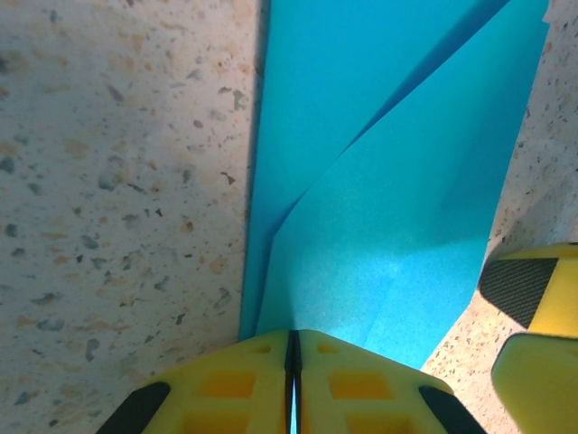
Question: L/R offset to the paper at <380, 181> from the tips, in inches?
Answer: Should be 0.9 in to the right.

